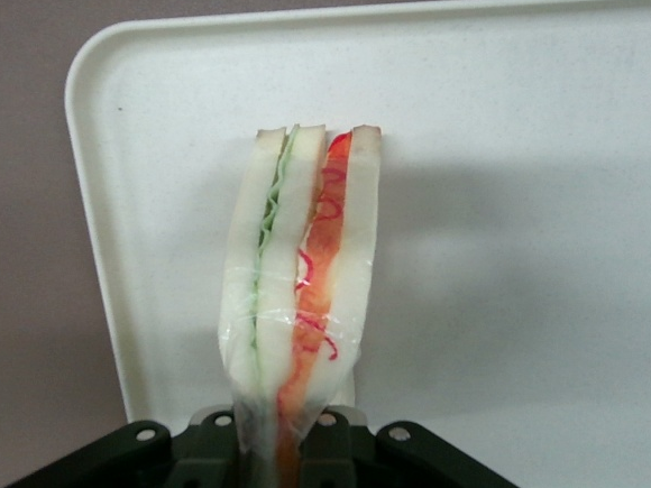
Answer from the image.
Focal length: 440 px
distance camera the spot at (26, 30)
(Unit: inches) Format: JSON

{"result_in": 7.3}

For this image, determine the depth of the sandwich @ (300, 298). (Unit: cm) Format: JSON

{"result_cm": 13.1}

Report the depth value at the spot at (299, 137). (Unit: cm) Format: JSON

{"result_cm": 16.8}

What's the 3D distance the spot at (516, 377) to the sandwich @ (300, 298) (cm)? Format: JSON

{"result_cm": 14.5}

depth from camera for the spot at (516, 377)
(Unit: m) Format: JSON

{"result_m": 0.218}

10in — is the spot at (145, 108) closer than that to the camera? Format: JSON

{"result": true}

